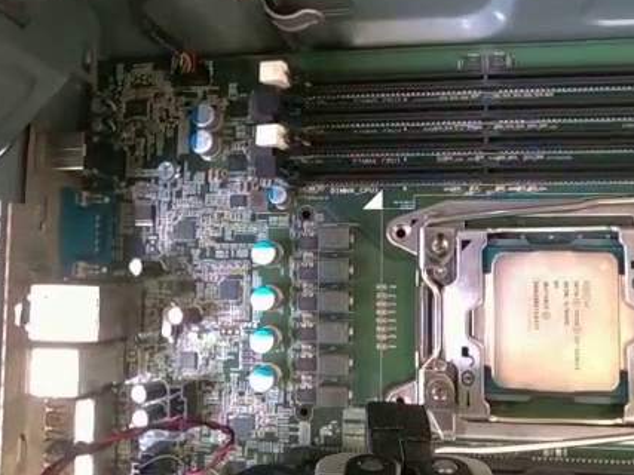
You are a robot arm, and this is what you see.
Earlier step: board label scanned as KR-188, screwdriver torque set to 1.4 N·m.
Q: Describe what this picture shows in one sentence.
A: A green computer motherboard inside a metal case, with a processor held in its socket, long dark memory slots and many small electronic parts.
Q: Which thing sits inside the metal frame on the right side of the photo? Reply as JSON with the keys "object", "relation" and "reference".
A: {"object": "processor", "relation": "in", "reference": "metal frame"}
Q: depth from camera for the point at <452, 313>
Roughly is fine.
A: Somewhere near 181mm.
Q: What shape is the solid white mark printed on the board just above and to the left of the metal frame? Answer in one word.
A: Triangle
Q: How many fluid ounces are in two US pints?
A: Two US pints are 32 US fluid ounces.
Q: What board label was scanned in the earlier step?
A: The board label scanned was KR-188.
